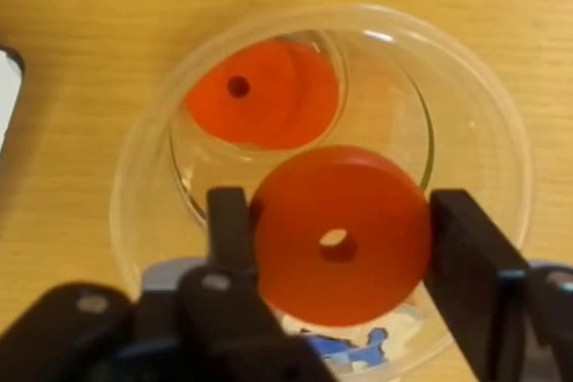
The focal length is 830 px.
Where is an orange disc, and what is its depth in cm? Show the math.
Location: (340, 210)
Edge pixels: (335, 147), (348, 324)
Span in the image = √((348 - 335)² + (324 - 147)²) = 177 px
True span ≈ 3.7 cm
Depth = focal length · true span / span in the image = 830 · 3.7 / 177 = 17.4 cm
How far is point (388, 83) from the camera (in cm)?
29.1
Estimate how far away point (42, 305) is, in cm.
11.8
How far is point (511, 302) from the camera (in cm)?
12.9
